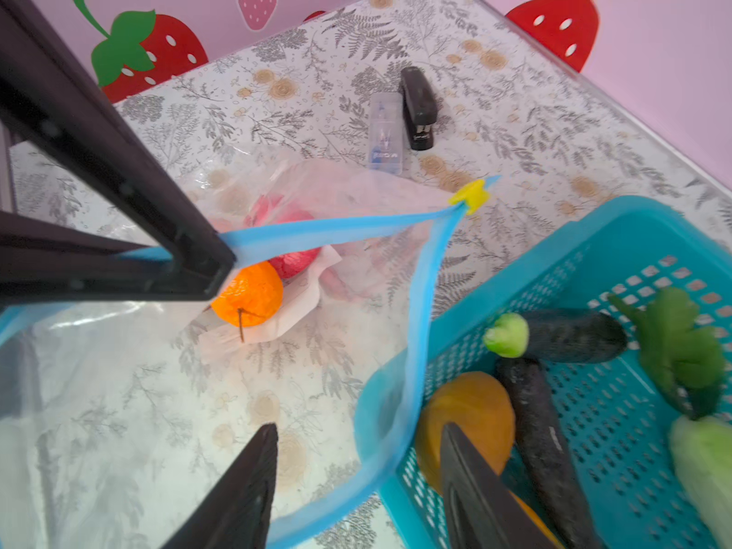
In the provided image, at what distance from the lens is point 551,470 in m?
0.23

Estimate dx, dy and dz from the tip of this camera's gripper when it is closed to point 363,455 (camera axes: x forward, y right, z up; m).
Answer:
(0.075, 0.002, -0.044)

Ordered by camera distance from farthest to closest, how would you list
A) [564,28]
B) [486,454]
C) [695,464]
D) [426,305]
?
[564,28]
[695,464]
[486,454]
[426,305]

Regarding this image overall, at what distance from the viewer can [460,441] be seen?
84 millimetres

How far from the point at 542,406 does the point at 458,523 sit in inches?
7.66

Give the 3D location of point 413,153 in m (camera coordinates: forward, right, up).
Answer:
(0.381, 0.059, 0.141)

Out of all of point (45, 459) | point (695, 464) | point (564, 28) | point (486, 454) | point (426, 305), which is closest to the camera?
point (426, 305)

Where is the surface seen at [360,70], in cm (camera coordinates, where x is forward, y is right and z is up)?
(44.1, -0.8, 27.8)

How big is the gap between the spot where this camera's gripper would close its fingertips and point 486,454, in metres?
0.15

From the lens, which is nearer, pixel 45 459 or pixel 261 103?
pixel 45 459

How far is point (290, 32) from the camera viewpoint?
47.8cm

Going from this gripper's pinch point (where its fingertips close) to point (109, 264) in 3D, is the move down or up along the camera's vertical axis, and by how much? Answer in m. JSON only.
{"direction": "up", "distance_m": 0.051}

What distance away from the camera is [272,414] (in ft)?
0.90

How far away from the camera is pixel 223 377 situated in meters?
0.29

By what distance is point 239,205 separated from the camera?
0.36m

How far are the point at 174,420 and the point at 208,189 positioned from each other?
238 mm

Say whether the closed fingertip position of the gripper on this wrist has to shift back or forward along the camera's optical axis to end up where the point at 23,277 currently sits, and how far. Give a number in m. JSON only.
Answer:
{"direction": "back", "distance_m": 0.031}

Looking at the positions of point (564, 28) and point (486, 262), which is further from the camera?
point (564, 28)

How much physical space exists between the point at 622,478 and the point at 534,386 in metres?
0.10

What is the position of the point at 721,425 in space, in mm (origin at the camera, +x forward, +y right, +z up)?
(226, 250, -99)

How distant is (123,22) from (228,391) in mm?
502

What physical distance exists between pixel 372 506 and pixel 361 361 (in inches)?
4.16

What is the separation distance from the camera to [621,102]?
42.1 centimetres

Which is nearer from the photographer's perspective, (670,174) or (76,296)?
(76,296)

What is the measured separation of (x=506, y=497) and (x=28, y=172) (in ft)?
1.93

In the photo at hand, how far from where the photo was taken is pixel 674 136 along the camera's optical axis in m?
0.39

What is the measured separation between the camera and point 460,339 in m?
0.20
